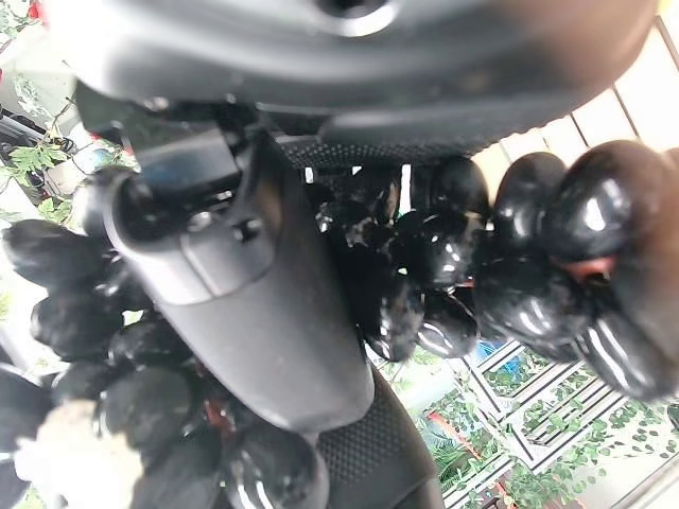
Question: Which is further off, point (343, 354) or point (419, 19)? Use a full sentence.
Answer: As for point (343, 354) and point (419, 19), the farther away is point (343, 354).

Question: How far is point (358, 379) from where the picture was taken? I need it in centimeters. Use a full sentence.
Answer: Looking through the camera, point (358, 379) is about 8.3 cm away.

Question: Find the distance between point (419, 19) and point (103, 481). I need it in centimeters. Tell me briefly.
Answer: Straight-line distance, point (419, 19) to point (103, 481): 12.0 cm.

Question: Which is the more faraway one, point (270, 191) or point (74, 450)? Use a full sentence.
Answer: Comparing point (74, 450) and point (270, 191), the more distant object is point (74, 450).

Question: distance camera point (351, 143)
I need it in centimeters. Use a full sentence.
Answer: The distance between the lens and point (351, 143) is 6.8 cm.

